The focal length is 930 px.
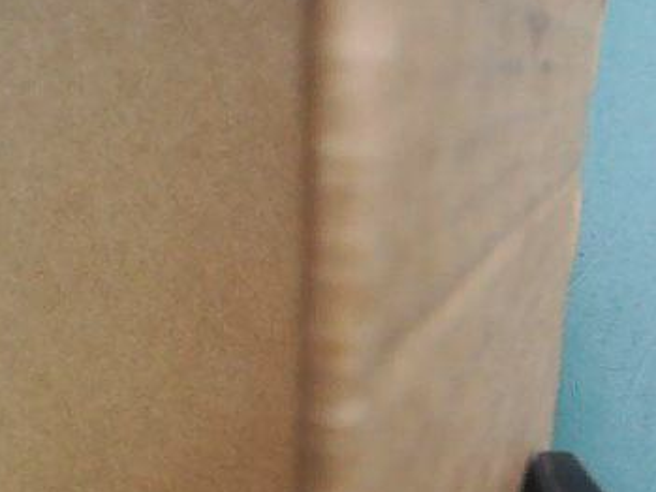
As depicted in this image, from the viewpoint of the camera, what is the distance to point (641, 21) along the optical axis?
410 mm

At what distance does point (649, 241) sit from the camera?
1.256 ft

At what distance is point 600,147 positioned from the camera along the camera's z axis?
39.8cm

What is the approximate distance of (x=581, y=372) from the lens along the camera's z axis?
1.227ft

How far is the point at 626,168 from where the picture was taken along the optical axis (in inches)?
15.48

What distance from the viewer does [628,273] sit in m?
0.381
